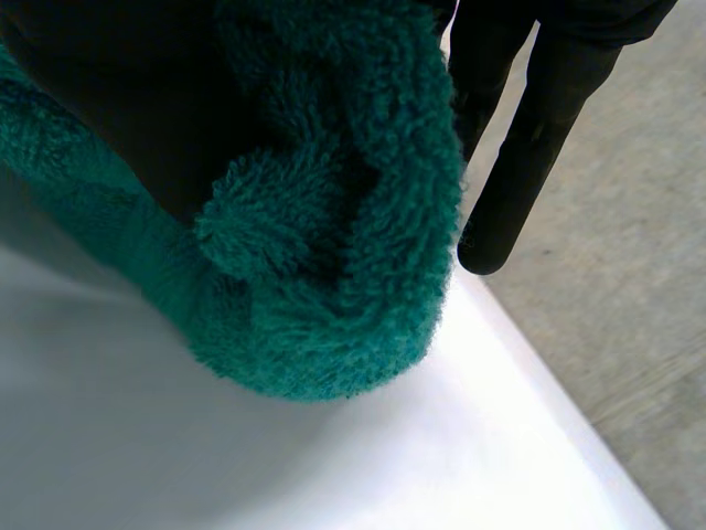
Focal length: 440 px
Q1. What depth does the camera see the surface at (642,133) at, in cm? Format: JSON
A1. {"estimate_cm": 59.2}

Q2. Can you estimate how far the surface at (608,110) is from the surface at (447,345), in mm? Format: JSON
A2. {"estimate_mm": 524}

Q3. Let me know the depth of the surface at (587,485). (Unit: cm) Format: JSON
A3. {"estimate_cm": 33.5}

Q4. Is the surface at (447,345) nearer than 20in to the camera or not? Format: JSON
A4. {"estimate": true}

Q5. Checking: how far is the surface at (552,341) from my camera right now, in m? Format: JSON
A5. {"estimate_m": 0.587}

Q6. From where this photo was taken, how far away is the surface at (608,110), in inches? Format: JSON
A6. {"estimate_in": 24.9}

